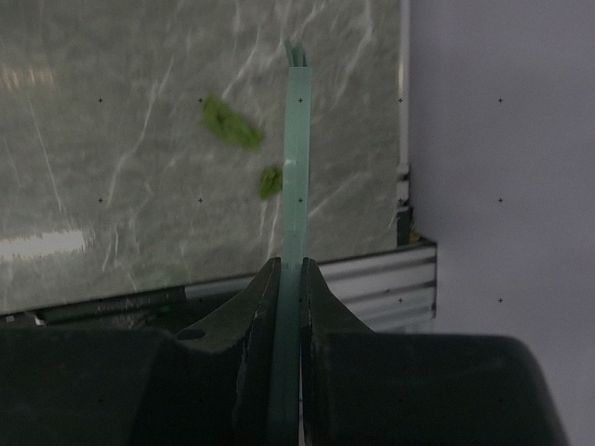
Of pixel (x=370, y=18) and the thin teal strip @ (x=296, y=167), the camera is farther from pixel (x=370, y=18).
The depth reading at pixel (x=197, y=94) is 305 mm.
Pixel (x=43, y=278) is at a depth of 297 mm.
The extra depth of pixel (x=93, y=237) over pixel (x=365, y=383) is 272 mm.
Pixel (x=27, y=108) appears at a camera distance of 269 mm.
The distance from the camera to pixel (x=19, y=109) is 268 mm.
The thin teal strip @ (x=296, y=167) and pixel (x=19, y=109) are 256 mm apart.
